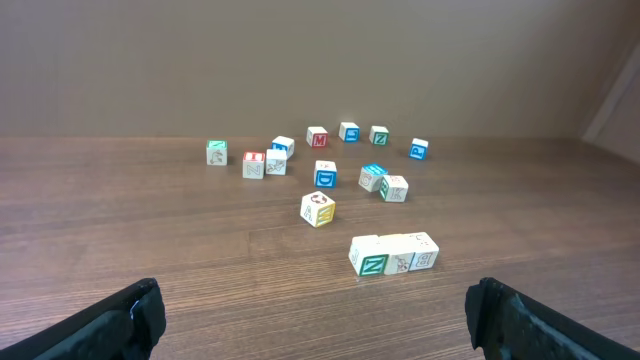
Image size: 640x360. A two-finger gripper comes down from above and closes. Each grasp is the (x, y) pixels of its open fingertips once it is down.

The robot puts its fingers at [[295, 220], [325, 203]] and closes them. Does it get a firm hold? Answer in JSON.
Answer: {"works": true}

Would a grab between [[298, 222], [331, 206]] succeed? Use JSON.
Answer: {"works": true}

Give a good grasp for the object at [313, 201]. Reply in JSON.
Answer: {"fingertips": [[299, 203], [328, 228]]}

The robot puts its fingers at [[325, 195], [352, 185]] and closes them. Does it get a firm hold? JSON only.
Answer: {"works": false, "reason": "misses"}

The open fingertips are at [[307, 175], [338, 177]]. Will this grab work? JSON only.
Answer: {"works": true}

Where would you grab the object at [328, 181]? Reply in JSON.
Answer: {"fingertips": [[304, 179], [342, 180]]}

